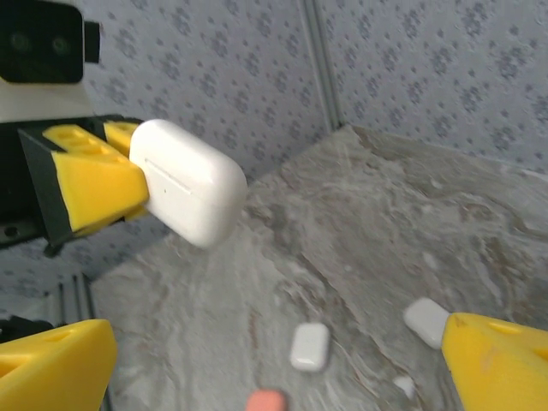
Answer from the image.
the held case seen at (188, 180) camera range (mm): 135
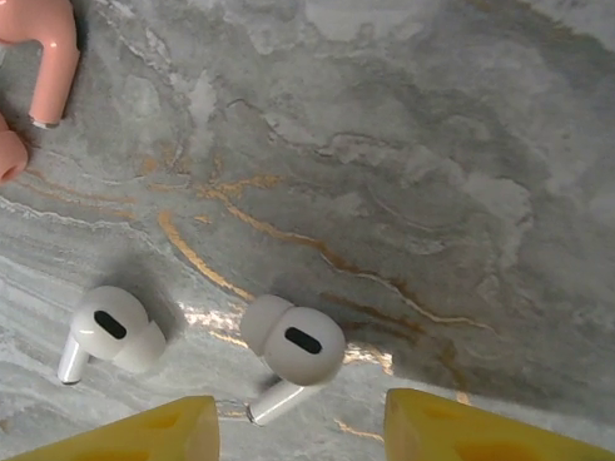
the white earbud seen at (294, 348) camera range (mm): 94
